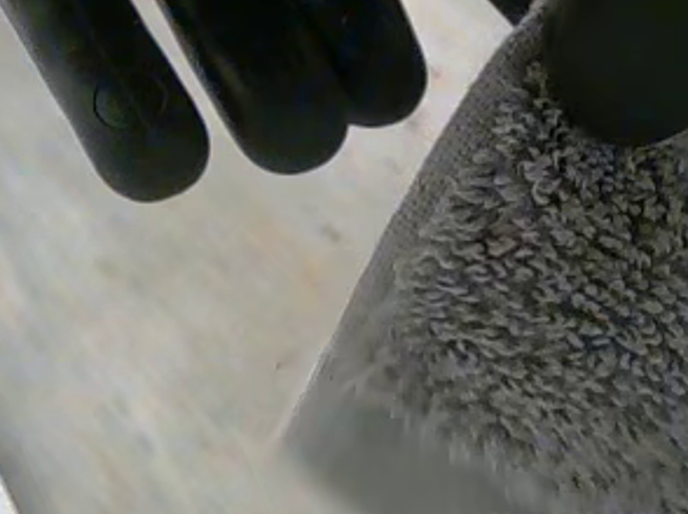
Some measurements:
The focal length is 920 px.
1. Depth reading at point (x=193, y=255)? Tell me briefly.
I'd estimate 710 mm.
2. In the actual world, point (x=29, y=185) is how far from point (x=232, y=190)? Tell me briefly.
Roughly 207 mm.
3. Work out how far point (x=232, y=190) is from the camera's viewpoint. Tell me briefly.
That's 715 mm.
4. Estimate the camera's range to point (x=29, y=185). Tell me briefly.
Close to 806 mm.
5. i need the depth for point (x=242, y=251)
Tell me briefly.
The depth is 692 mm.
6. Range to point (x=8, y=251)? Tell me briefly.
About 790 mm from the camera.
